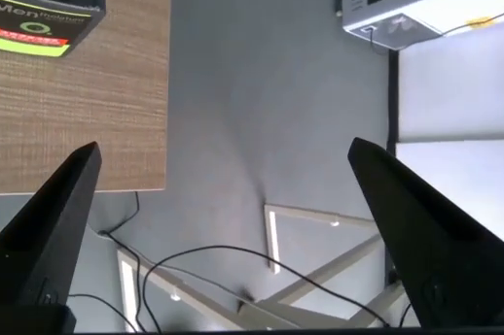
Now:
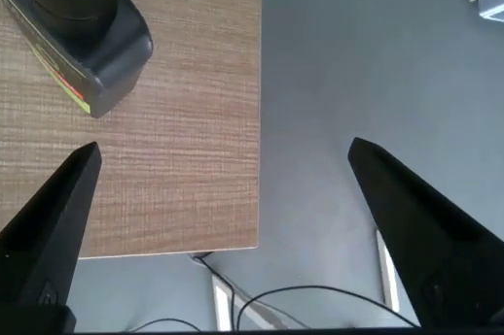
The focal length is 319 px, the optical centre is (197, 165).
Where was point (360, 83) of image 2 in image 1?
[254, 74]
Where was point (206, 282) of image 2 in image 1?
[111, 256]
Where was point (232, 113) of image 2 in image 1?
[144, 72]
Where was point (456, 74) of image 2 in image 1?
[327, 74]
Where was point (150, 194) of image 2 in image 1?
[70, 138]
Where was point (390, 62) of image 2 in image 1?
[279, 58]
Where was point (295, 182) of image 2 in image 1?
[196, 160]
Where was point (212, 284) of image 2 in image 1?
[117, 259]
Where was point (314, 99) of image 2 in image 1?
[215, 85]
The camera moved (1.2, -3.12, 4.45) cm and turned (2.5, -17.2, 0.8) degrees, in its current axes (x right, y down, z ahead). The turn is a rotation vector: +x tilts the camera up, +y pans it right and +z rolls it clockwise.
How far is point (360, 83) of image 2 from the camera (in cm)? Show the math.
In image 1: (254, 74)
Lens distortion: small
Corrected for the turn = (254, 74) rotated by (-2.5, 17.2, -0.8) degrees = (359, 79)
Disparity in y = 79 - 83 = -4 px, too small to triangulate
Estimated depth ~ 132.4 cm
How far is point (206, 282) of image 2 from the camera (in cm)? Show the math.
In image 1: (111, 256)
Lens distortion: small
Corrected for the turn = (111, 256) rotated by (-2.5, 17.2, -0.8) degrees = (210, 269)
Disparity in y = 269 - 282 = -13 px
Pixels from centre = 269 - 165 = 104 px
Depth = (focal length * move down - pixels from centre * move ahead) / disparity = (319 * (-3.12) - 104 * 4.45) / (-13) = (-995.28 - 462.8) / (-13) = -1458.08 / (-13) = 112.2 cm
